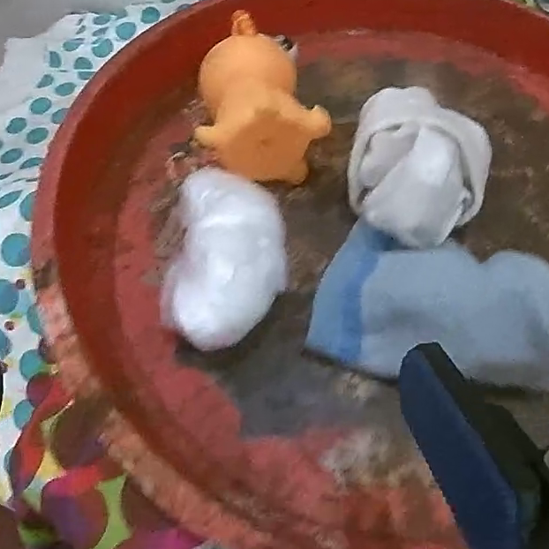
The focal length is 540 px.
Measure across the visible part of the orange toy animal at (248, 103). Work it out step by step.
Actual size ≈ 6.6 cm
Endpoints: (204, 59), (305, 160)
Apparent size = √((305 - 204)² + (160 - 59)²) = 143 px
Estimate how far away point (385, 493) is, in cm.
15.7
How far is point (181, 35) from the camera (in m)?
0.284
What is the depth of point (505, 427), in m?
0.074
